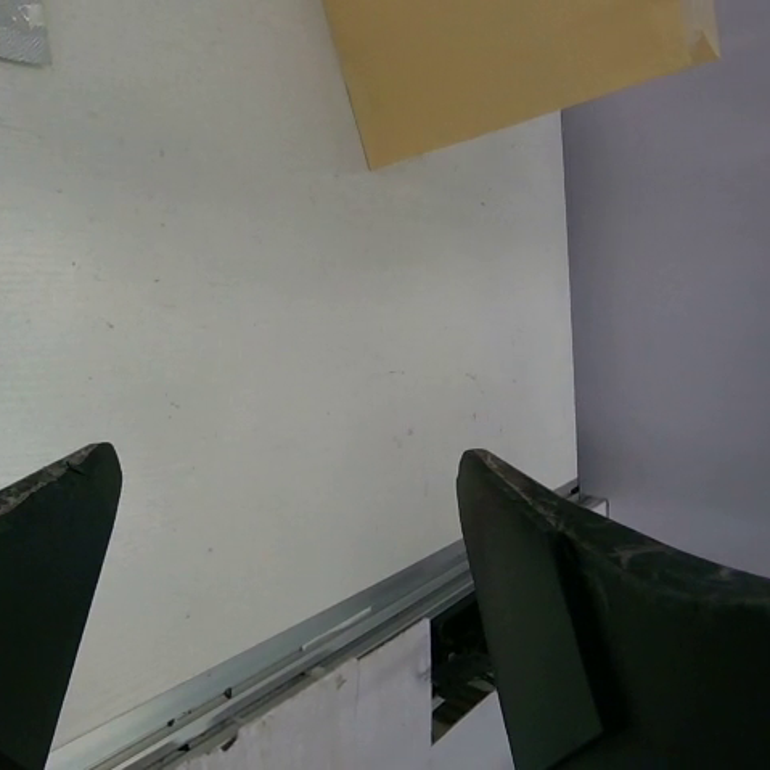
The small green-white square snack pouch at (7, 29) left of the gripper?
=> Yep
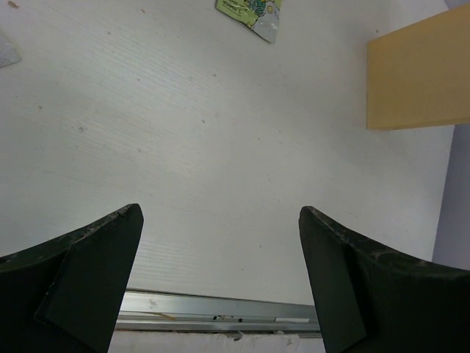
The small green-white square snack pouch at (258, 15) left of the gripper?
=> Nope
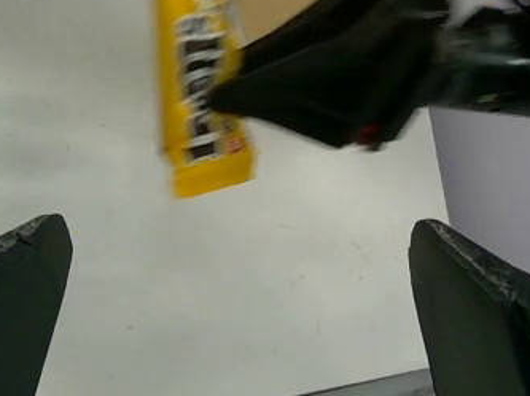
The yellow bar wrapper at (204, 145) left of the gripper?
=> Yep
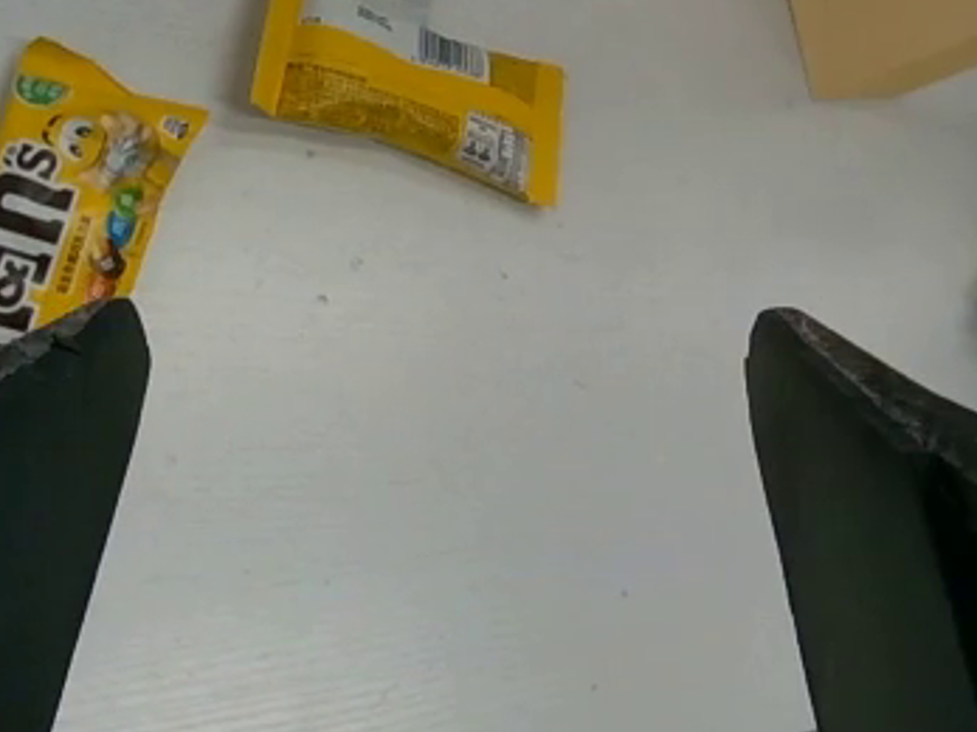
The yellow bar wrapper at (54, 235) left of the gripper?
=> Yep
